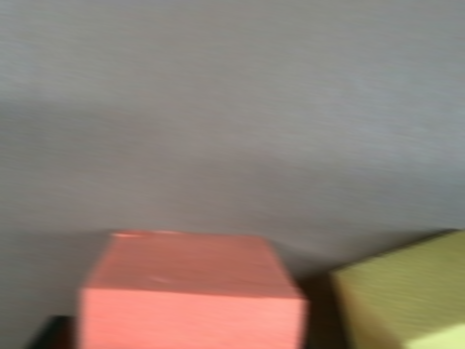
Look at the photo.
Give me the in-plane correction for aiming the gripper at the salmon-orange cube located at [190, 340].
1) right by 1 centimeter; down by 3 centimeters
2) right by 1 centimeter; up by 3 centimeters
2
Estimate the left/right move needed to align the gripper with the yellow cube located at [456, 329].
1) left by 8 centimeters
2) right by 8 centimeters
2
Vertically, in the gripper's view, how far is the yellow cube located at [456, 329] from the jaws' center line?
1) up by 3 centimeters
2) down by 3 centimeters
1
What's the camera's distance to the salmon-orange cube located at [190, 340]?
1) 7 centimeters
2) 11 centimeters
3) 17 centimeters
2
